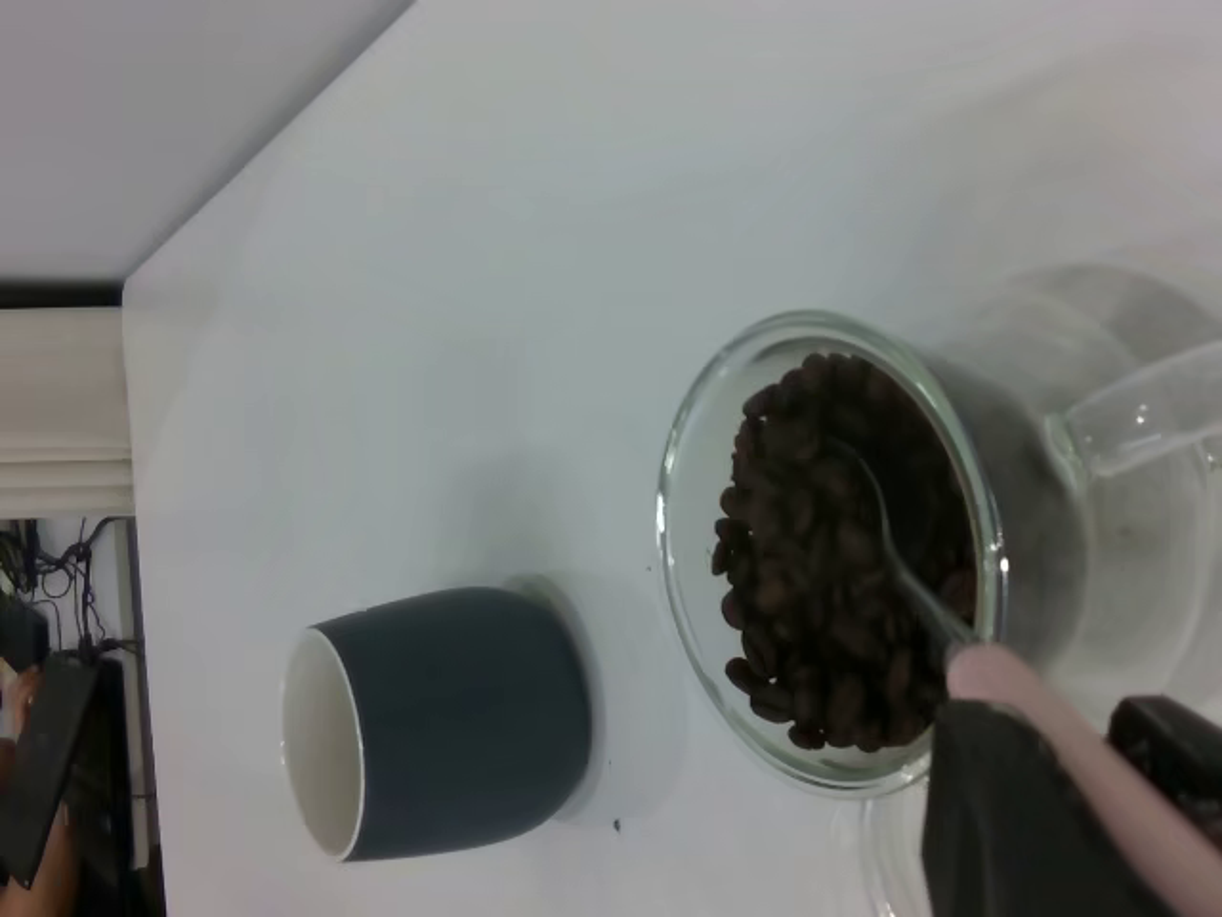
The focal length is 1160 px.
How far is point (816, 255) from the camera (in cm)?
31.8
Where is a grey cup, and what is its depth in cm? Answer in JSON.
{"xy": [447, 715], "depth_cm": 38.3}
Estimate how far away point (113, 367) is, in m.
0.975
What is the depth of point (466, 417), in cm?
48.7
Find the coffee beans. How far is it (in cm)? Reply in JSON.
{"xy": [821, 593], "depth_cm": 22.4}
